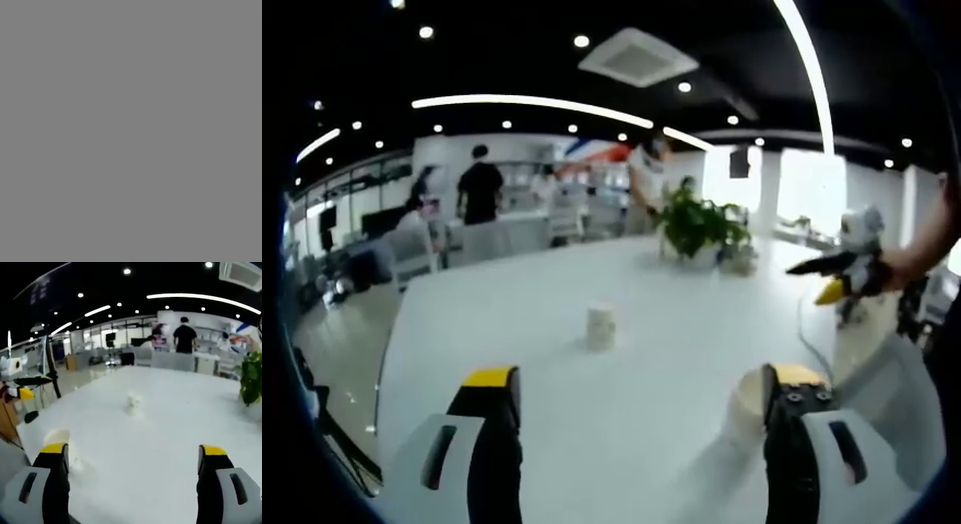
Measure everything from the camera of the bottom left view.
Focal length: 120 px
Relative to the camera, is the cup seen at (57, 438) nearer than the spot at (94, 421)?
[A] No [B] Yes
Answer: B
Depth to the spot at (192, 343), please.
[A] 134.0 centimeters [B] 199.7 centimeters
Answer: B
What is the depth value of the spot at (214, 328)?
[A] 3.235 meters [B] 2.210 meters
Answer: A
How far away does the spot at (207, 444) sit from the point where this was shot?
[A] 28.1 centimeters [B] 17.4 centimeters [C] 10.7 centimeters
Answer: A
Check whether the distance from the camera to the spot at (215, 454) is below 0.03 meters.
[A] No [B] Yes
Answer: A
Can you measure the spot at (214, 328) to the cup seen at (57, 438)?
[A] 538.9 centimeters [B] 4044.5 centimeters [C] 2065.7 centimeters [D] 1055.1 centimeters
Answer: A
